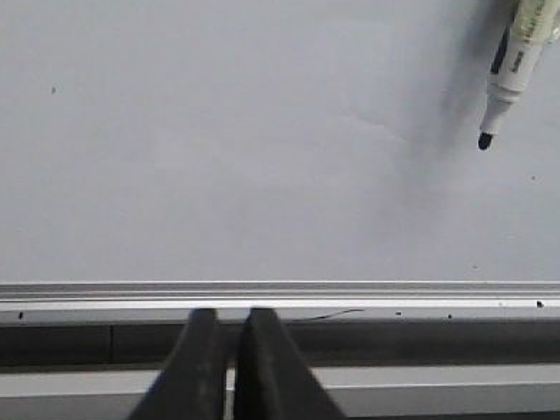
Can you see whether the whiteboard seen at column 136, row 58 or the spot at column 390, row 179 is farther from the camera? the spot at column 390, row 179
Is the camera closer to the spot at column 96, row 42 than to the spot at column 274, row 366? nope
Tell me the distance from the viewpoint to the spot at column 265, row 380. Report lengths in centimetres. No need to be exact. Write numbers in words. nine centimetres
